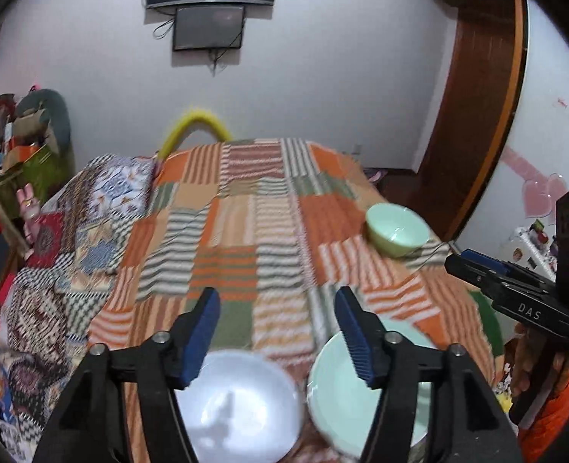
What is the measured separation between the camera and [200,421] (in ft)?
0.646

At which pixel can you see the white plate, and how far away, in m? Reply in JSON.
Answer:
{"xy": [240, 408], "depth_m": 0.218}

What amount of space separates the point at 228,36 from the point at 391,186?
185.4 cm

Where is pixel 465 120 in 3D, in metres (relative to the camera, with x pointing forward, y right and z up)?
(1.432, 1.615, 0.977)

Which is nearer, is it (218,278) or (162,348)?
(162,348)

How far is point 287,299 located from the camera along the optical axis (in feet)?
1.156

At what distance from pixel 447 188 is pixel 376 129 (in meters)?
0.894

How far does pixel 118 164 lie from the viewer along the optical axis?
61.6 centimetres

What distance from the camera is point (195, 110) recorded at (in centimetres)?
124.9

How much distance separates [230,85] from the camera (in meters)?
1.221

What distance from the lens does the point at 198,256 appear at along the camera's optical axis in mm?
411

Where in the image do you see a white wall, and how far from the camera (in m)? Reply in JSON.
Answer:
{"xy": [316, 80], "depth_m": 1.367}

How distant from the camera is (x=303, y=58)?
1.230 m

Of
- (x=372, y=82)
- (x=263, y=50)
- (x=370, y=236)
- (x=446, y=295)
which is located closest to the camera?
(x=446, y=295)

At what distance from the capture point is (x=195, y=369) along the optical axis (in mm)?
70

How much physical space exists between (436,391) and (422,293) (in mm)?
363

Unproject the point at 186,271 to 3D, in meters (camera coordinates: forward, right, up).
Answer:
(0.379, -0.171, -0.070)

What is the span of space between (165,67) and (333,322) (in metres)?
1.496

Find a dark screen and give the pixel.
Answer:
(208, 22)

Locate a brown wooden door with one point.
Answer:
(472, 99)

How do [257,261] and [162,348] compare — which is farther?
[257,261]

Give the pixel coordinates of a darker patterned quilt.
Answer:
[69,252]

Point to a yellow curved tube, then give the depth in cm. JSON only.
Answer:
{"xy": [196, 116], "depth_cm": 125.5}
